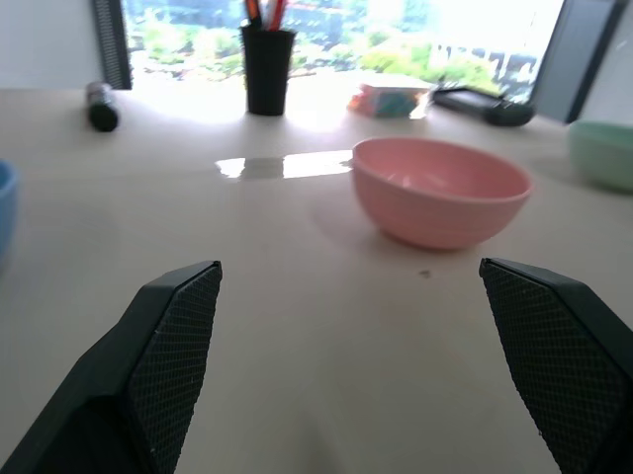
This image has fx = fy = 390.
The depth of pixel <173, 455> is 0.07 metres.
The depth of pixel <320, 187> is 0.38 metres.
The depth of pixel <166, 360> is 0.07 metres.
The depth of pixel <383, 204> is 0.26 metres.
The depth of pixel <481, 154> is 0.32 metres.
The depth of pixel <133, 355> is 0.06 metres.
